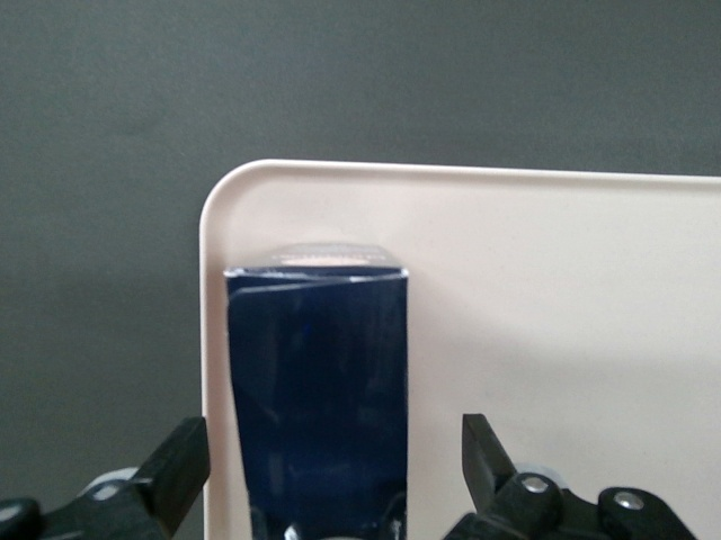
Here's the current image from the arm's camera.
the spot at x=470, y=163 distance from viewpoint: 8.7 inches
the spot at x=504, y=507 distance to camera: 3.7 inches
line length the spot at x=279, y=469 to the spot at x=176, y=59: 7.7 inches
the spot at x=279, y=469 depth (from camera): 4.4 inches
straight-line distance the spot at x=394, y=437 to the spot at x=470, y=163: 6.1 inches
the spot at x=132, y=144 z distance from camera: 8.4 inches
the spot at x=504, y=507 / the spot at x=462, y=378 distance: 5.5 inches
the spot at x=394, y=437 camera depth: 4.4 inches
